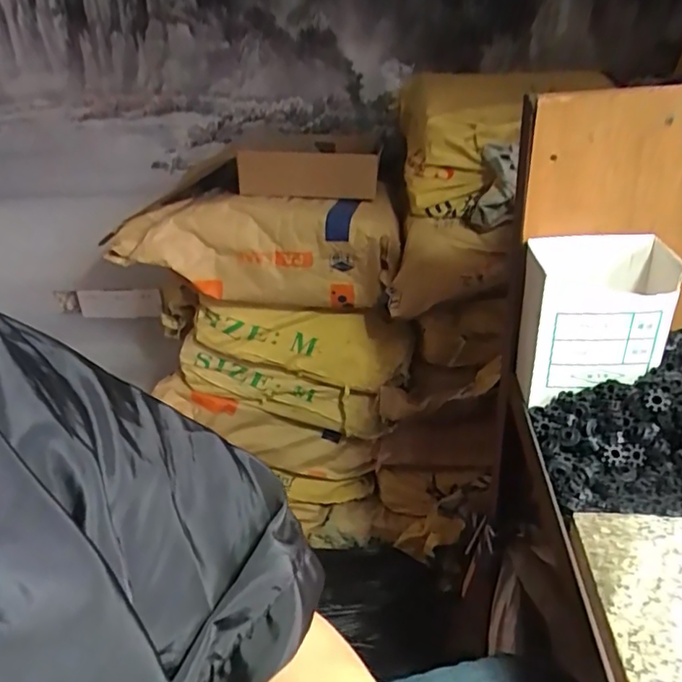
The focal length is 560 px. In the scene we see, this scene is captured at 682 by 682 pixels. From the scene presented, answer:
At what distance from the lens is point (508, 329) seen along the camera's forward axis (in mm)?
1047

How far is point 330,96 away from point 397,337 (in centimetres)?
67.6

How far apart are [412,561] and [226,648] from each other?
3.801 ft

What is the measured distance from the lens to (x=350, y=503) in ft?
4.67

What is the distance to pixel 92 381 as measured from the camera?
0.790 ft

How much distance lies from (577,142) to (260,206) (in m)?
0.67

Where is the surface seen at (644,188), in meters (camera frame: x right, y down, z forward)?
(0.279, -0.140, 0.519)

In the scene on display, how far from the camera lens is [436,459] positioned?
4.189ft

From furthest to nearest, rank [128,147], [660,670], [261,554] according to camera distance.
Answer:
1. [128,147]
2. [660,670]
3. [261,554]

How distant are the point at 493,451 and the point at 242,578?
105.0cm

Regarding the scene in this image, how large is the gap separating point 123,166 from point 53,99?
22.8 cm

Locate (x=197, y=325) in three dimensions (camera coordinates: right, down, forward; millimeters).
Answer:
(-310, -34, 1218)

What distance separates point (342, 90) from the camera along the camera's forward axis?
4.741 feet

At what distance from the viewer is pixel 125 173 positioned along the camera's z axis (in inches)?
61.78

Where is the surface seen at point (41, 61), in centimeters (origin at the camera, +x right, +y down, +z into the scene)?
(-75.7, -70.7, 142.3)

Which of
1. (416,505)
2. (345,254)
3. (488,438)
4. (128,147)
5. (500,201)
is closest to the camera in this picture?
(500,201)

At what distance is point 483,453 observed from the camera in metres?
1.23

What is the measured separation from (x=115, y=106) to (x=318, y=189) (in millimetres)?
718

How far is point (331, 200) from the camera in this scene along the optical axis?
1.12 m

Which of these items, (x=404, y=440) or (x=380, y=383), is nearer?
(x=380, y=383)

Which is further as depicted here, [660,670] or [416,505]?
[416,505]

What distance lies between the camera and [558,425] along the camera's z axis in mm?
514
